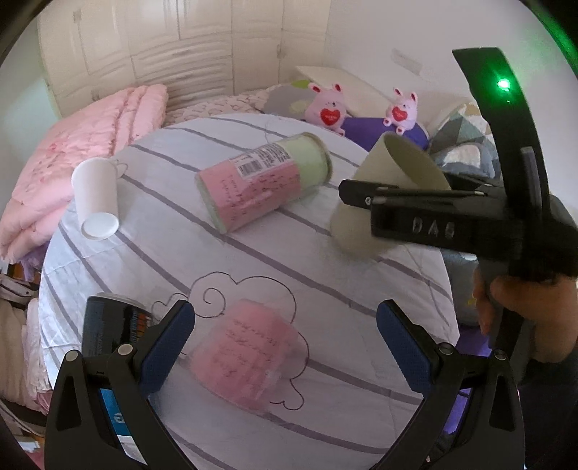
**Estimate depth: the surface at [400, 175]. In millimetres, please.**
119 mm

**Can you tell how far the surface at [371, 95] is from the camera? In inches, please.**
41.4 in

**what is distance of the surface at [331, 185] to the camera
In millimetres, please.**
274 mm

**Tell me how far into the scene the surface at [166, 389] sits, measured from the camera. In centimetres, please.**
14.0 cm

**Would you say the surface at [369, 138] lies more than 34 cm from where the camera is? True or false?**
True

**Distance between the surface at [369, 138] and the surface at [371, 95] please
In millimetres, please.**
725 mm

